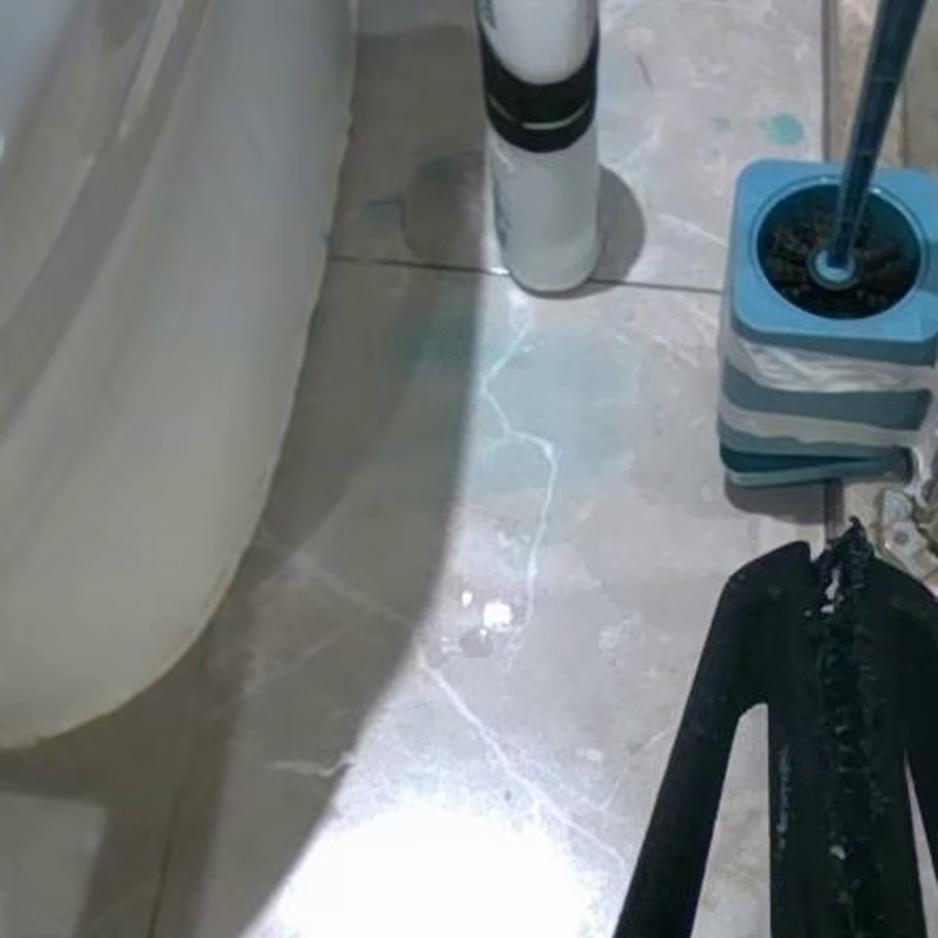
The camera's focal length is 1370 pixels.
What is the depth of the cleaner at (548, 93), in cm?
66.7
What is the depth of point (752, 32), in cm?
88.8
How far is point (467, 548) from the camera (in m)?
0.760
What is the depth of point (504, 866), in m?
0.701
